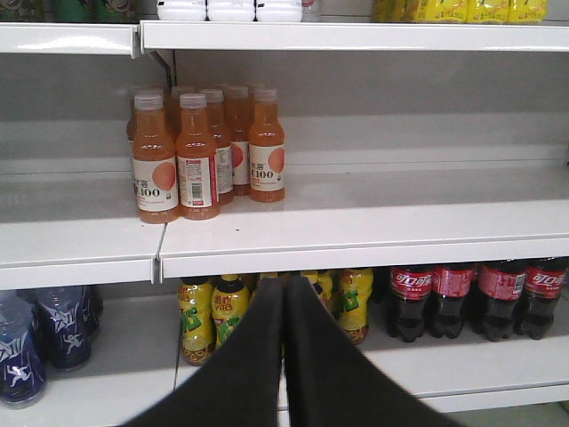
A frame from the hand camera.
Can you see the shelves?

Yes.

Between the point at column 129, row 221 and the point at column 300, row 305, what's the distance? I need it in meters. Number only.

0.659

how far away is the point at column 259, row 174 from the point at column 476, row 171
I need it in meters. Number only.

0.514

